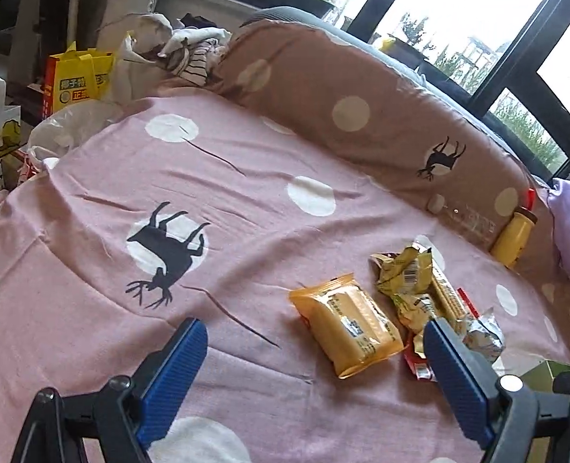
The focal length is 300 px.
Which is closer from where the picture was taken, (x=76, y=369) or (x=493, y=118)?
(x=76, y=369)

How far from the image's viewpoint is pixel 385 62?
490mm

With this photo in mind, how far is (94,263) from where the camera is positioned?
0.189 m

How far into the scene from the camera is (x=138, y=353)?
6.50 inches

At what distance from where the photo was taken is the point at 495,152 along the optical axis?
508mm

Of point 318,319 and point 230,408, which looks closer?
point 230,408

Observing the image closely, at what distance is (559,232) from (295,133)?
0.649 m

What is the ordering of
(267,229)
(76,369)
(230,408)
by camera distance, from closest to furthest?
(76,369) < (230,408) < (267,229)

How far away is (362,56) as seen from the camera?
1.538 feet

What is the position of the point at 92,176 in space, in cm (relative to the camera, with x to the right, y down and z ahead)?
(-18.7, -5.4, 24.3)

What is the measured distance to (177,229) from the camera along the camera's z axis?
24.9 centimetres

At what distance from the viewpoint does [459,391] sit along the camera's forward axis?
2.69 inches

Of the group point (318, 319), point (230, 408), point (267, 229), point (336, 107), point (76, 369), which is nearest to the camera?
point (76, 369)

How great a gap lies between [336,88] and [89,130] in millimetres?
441

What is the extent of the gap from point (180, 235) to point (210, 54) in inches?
15.71

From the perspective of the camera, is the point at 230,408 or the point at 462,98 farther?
the point at 462,98

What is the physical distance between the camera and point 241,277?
0.241m

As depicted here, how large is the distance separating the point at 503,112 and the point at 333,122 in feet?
3.422

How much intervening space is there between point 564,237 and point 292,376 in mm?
710

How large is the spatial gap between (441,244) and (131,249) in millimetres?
436

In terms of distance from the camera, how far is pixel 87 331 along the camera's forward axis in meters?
0.156

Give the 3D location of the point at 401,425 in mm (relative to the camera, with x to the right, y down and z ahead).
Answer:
(94, 163, 198)

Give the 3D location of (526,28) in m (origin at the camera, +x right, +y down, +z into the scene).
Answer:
(0.931, -0.846, 0.686)
